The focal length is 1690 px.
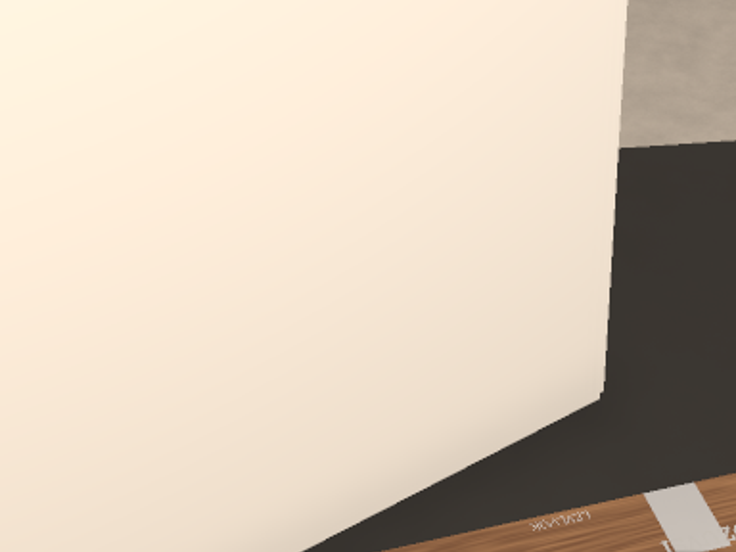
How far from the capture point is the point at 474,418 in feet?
2.77

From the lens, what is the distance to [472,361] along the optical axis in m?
0.82

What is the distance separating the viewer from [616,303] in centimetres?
96.5

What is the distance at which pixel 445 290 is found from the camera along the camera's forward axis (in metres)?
0.79

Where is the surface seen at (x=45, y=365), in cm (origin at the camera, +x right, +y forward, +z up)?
(-12.4, 67.3, -3.5)

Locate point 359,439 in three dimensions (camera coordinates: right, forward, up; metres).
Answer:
(-0.004, 0.801, -0.077)

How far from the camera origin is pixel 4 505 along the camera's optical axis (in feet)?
2.28

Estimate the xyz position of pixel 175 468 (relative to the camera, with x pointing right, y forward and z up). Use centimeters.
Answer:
(-8.3, 74.0, -8.3)

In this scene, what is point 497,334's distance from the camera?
2.697ft

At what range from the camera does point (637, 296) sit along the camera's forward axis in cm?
97.0

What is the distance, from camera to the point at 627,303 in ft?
3.16

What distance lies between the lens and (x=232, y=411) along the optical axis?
743mm
